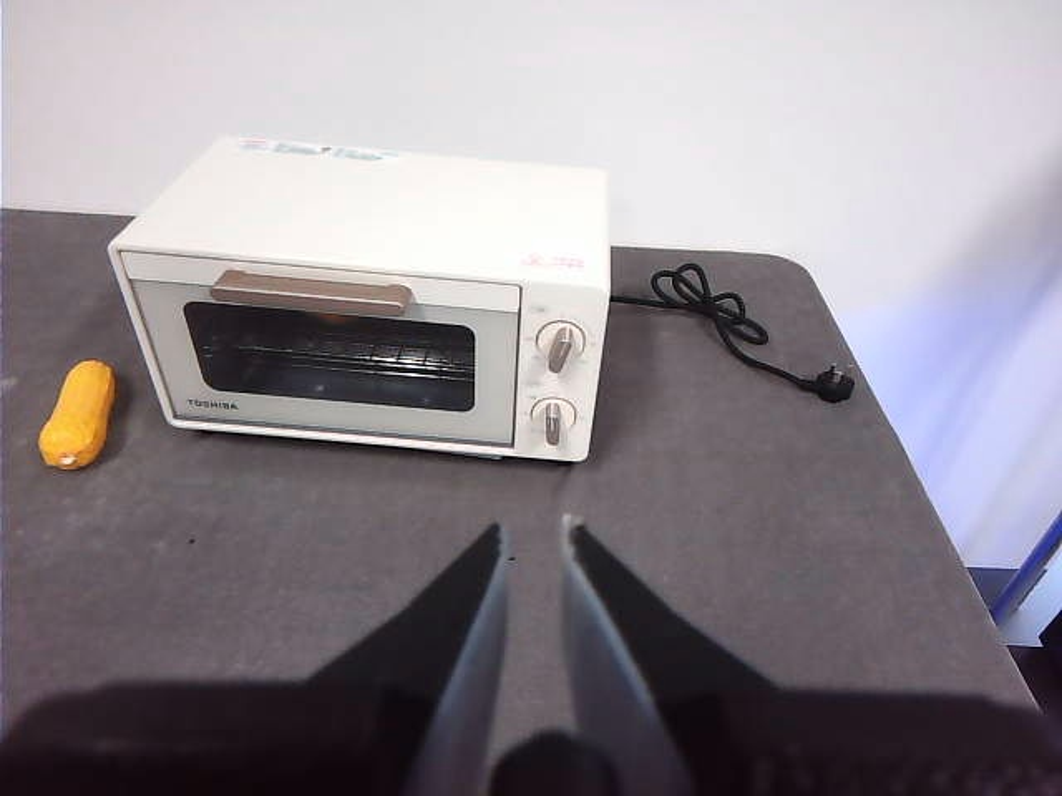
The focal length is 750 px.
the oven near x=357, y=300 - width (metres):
0.358
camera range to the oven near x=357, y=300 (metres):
0.525
